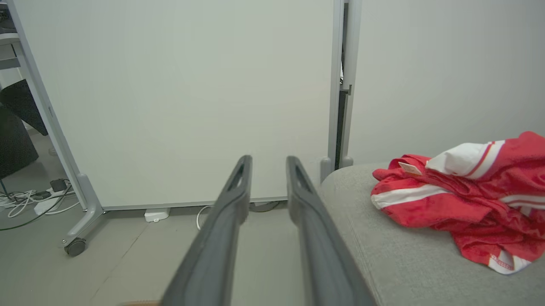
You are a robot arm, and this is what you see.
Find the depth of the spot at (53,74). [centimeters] 65 centimeters.
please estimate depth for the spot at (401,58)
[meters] 0.63 meters.
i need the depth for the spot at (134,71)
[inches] 26 inches.
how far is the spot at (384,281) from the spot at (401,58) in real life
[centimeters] 65 centimeters.
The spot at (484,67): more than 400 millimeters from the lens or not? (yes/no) Yes.
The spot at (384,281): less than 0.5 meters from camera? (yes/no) Yes.
